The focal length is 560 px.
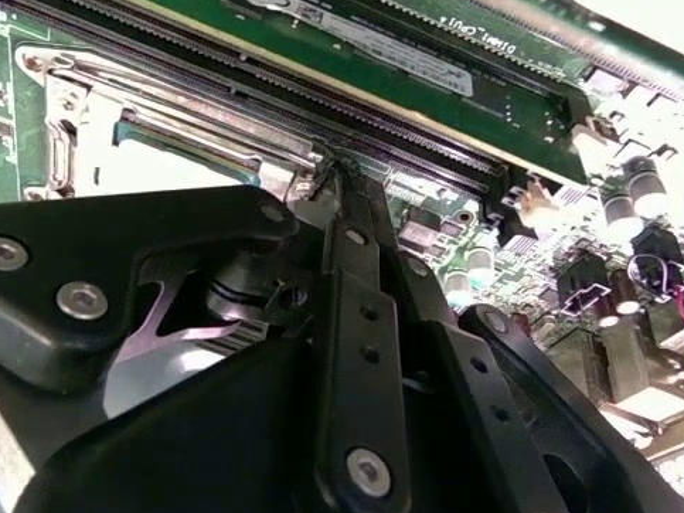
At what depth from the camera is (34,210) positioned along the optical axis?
0.08 meters

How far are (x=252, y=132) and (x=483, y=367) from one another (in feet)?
0.29

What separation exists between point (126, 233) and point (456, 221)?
0.10 meters

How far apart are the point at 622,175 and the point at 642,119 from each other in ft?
0.06

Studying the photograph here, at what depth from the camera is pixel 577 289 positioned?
0.17 metres

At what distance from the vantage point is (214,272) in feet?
0.36

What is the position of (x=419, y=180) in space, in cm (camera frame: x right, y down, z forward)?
(2.2, -2.1, 15.8)

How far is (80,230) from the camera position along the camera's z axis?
8.3 centimetres

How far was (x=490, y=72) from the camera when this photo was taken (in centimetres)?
12.3

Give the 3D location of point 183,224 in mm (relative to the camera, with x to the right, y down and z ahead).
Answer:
(-28, -6, 97)

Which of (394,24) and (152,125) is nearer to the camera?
(394,24)

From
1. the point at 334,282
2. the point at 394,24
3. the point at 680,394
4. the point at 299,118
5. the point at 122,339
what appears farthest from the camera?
the point at 680,394

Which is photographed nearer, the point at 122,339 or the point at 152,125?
the point at 122,339

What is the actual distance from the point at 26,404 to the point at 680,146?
148mm

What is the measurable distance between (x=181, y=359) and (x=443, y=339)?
16.6cm

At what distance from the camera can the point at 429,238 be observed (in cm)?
16.5

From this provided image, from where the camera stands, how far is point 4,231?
0.246ft

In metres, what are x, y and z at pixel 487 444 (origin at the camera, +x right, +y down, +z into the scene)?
(0.019, 0.025, 0.077)

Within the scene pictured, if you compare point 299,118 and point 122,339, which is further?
point 299,118

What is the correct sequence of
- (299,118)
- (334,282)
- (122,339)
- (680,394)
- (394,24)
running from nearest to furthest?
1. (122,339)
2. (334,282)
3. (394,24)
4. (299,118)
5. (680,394)

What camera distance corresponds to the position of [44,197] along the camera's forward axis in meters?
0.18

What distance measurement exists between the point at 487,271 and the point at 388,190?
0.126 feet

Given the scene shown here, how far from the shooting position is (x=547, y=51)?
0.12 metres
